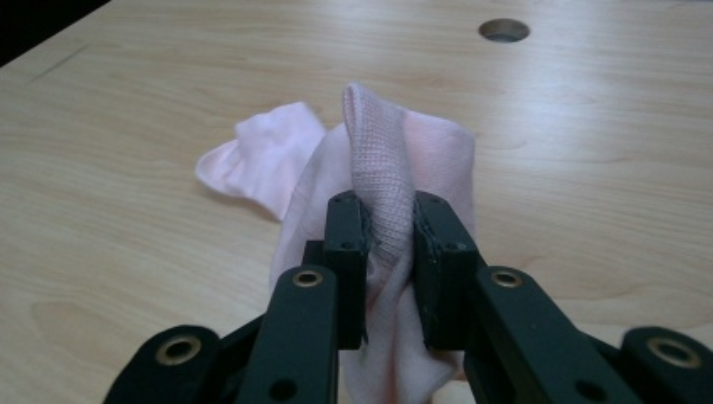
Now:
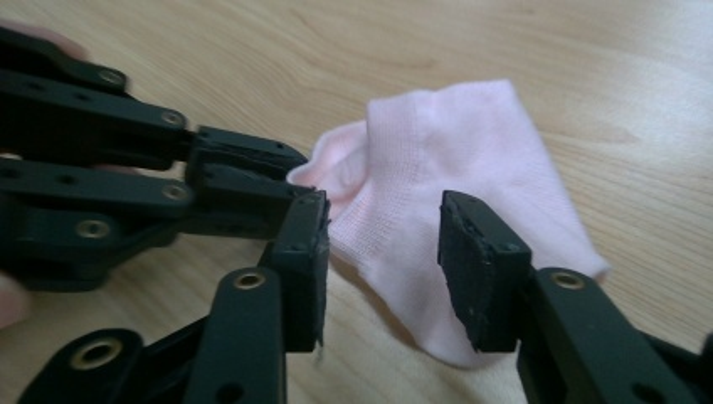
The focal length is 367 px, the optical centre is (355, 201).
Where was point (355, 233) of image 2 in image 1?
[240, 177]
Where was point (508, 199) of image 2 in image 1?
[306, 148]
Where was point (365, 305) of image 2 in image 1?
[253, 212]
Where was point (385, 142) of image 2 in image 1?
[250, 137]
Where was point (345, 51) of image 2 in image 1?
[231, 104]
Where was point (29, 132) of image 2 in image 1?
moved
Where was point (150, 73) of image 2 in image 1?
[110, 136]
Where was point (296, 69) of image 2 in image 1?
[203, 118]
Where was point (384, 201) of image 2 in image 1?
[252, 161]
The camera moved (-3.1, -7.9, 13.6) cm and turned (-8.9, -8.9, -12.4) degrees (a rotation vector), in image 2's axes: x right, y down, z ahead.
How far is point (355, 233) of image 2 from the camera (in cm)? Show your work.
In image 1: (240, 177)
Lens distortion: small
With the camera's turn undone = (240, 177) rotated by (8.9, 8.9, 12.4) degrees = (311, 103)
Shift in y = 103 - 233 = -130 px
Pixels from centre = 103 - 201 = -98 px
Depth = (focal length * move down - pixels from centre * move ahead) / shift = (367 * (-7.9) - (-98) * 13.6) / (-130) = (-2899.3 - (-1332.8)) / (-130) = -1566.5 / (-130) = 12.1 cm
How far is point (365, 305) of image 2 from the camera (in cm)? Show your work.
In image 1: (253, 212)
Lens distortion: small
With the camera's turn undone = (253, 212) rotated by (8.9, 8.9, 12.4) degrees = (317, 140)
Shift in y = 140 - 305 = -165 px
Pixels from centre = 140 - 201 = -61 px
Depth = (focal length * move down - pixels from centre * move ahead) / shift = (367 * (-7.9) - (-61) * 13.6) / (-165) = (-2899.3 - (-829.6)) / (-165) = -2069.7 / (-165) = 12.5 cm
